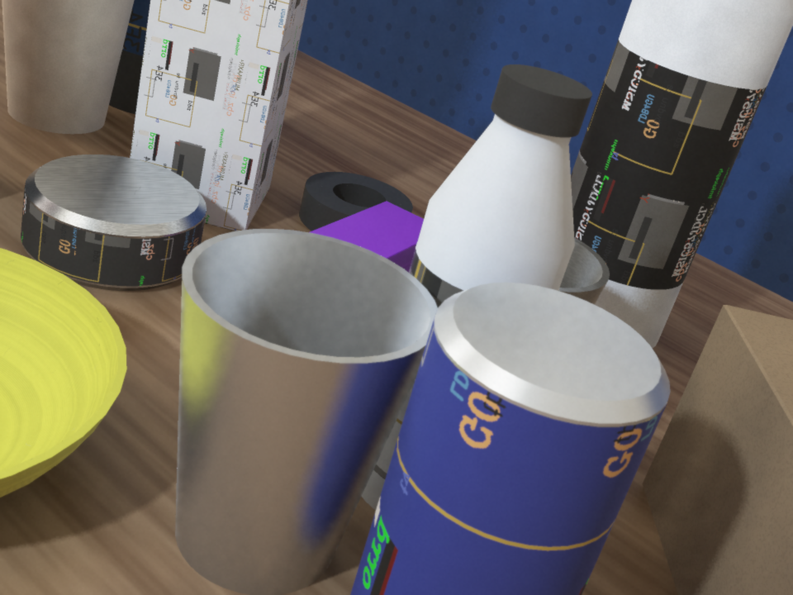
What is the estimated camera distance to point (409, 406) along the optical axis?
28.5 cm

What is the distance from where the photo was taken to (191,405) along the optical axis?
30.5cm

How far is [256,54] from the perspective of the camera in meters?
0.51

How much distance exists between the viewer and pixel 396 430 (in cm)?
36.8

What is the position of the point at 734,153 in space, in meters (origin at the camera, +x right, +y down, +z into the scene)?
(0.167, -0.071, 0.505)

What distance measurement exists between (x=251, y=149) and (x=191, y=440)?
0.26m

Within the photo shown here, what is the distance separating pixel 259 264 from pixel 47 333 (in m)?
0.11

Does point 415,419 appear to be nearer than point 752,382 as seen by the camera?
Yes

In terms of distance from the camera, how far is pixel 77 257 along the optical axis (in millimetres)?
462

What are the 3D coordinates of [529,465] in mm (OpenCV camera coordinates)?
(33, 42, 254)

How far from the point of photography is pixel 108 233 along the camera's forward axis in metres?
0.46

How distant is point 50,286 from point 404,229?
17.1 cm

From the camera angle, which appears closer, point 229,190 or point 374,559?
point 374,559

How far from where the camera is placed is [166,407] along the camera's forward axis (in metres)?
0.41

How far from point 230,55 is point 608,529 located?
331 millimetres

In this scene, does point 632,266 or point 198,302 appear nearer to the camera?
point 198,302

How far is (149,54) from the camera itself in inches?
20.40
